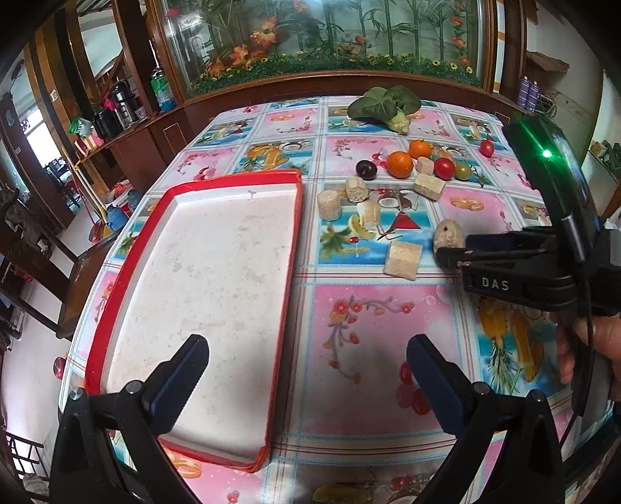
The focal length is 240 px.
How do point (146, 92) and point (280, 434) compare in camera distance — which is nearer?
point (280, 434)

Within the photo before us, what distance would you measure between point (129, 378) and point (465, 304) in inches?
12.62

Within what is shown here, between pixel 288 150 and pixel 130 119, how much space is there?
61.51 inches

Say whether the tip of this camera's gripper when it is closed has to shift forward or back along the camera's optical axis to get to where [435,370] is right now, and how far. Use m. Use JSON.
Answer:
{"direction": "back", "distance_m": 0.053}

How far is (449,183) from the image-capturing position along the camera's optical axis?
0.875 feet

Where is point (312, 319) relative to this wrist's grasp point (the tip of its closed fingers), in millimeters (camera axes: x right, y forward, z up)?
(4, 58, -7)

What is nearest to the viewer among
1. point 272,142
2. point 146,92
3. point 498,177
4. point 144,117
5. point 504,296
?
point 504,296

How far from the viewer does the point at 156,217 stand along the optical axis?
26.7 cm

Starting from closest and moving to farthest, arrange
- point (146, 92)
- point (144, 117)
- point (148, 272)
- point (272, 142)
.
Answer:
point (148, 272) → point (272, 142) → point (146, 92) → point (144, 117)

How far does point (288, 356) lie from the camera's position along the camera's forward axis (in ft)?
0.566

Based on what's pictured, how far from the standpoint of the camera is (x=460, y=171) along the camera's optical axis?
0.258m

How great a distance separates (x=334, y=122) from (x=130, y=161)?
4.745ft

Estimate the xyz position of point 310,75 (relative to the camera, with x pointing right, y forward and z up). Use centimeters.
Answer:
(1.8, 89.3, 94.6)

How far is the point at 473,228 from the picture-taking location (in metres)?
0.220

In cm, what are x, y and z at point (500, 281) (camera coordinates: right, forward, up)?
(10.7, 9.9, -0.8)

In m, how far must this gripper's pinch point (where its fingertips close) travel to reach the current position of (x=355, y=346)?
0.060

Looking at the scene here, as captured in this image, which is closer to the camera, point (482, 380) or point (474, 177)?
point (482, 380)

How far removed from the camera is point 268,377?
0.531ft

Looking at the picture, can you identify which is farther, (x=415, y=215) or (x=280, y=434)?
(x=415, y=215)

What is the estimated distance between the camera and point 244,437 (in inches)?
5.36

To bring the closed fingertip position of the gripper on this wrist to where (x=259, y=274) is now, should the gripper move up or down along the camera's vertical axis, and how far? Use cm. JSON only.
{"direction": "up", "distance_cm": 2.8}

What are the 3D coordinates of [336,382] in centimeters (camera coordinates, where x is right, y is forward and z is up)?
(2.1, 15.7, -8.3)

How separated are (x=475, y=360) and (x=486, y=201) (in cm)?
21.7

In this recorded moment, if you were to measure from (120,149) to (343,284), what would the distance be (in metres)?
1.655

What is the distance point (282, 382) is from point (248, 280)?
0.318 ft

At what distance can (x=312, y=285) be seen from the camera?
206mm

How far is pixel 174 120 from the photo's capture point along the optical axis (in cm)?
103.3
